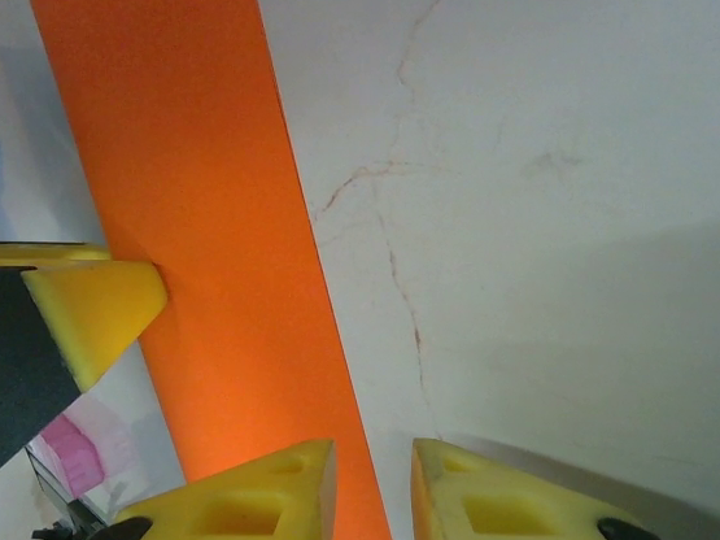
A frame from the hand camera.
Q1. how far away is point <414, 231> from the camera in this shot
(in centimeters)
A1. It's 9.7 centimeters away.

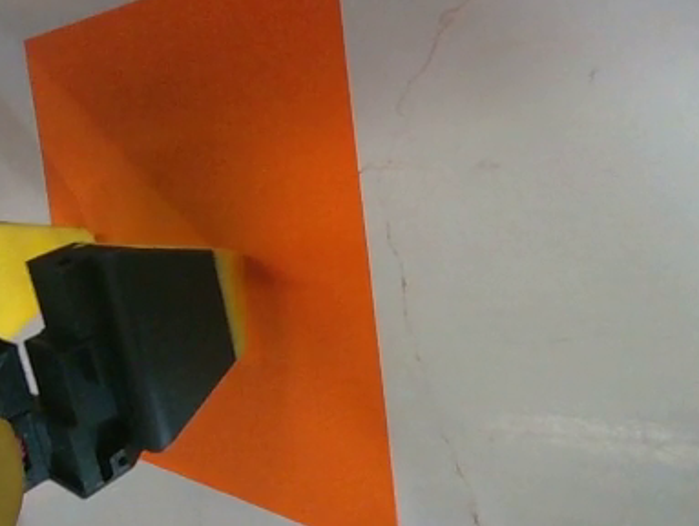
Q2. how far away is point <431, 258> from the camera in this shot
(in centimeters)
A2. It's 20.4 centimeters away.

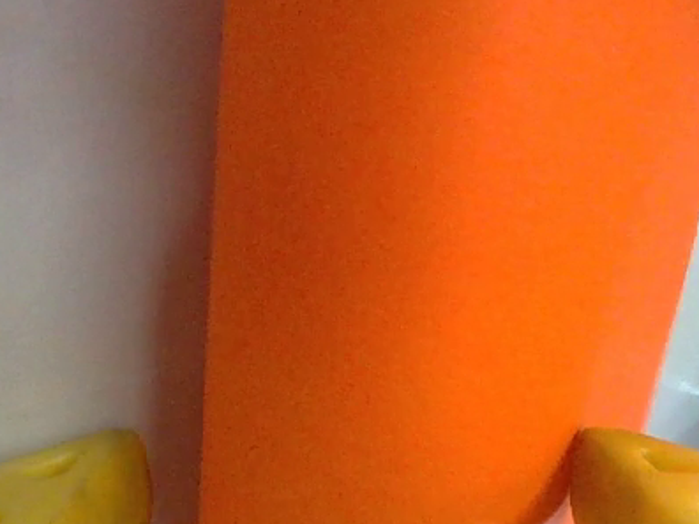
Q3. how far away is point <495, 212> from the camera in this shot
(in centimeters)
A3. It's 7.2 centimeters away.

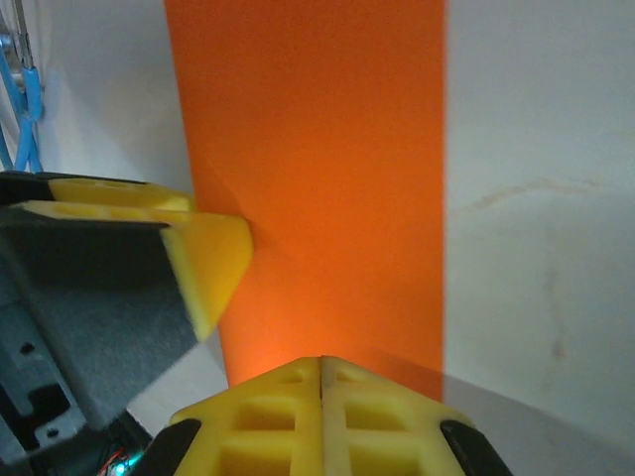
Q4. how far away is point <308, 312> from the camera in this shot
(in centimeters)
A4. It's 13.3 centimeters away.

